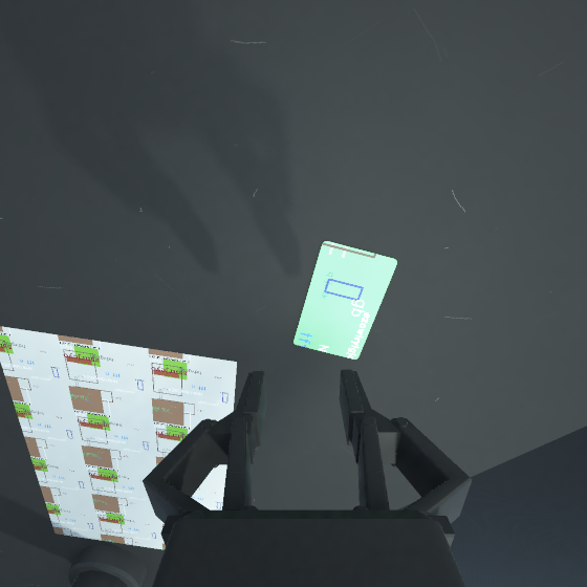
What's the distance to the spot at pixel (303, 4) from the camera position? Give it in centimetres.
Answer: about 14.3cm
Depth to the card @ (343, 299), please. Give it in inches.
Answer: about 8.0in
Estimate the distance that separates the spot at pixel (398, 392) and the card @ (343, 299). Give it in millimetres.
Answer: about 100mm
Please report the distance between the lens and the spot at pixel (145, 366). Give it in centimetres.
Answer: about 23.7cm
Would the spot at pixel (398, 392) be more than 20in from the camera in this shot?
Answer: no
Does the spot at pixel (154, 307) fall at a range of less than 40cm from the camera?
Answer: yes
